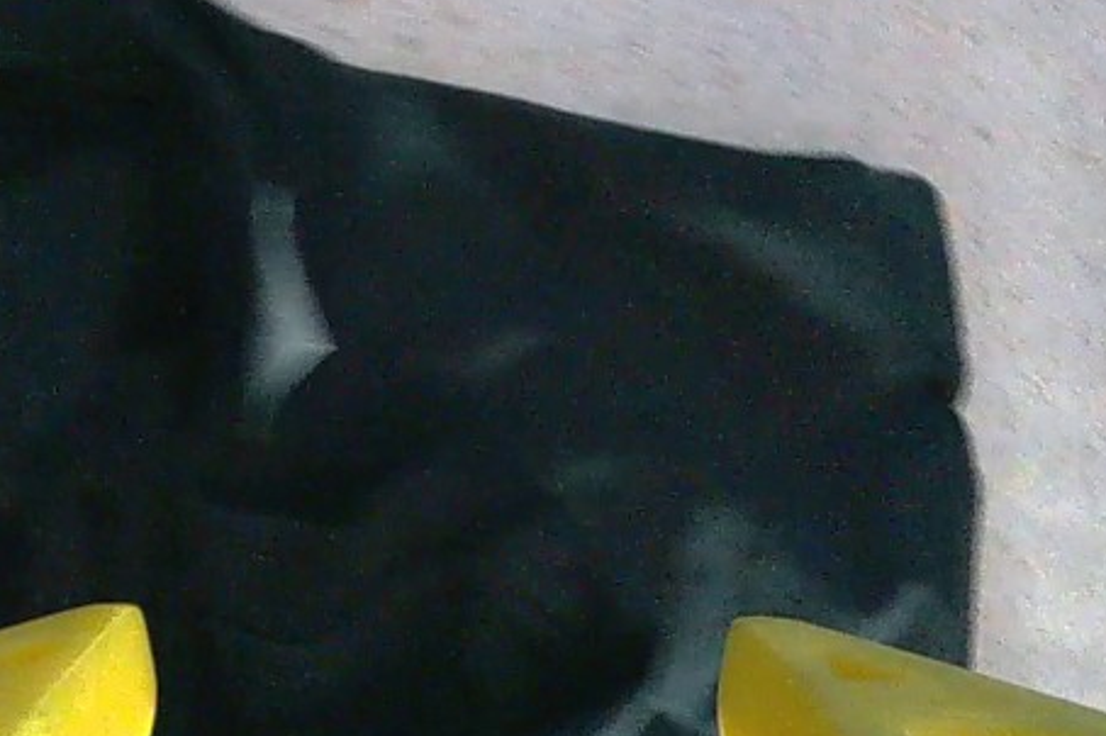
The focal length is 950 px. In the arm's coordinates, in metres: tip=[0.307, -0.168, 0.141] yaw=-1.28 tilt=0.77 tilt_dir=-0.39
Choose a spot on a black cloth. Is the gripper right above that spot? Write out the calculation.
Black cloth: at (629, 403)
Spot straight below the gripper: (202, 558)
Gap right in the image ≈ 0.111 m
Gap up in the image ≈ 0.026 m
Image right, in the arm's axes = (cos(yaw), sin(yaw)) = (cos(-1.28), sin(-1.28)) = (0.287, -0.958)
Image up, in the arm's axes = (-sin(yaw), cos(yaw)) = (0.958, 0.287)
Move = gap right × image right + gap up × image up = 0.111 × (0.287, -0.958) + 0.026 × (0.958, 0.287) = (0.057, -0.099) m
Target = tip + move = (0.307, -0.168) + (0.057, -0.099) = (0.364, -0.267) m
Distance to move = √(0.057² + (-0.099)²) = 0.114 m
Lined up (within 0.02 m)? 0.114 ≥ 0.02, so no
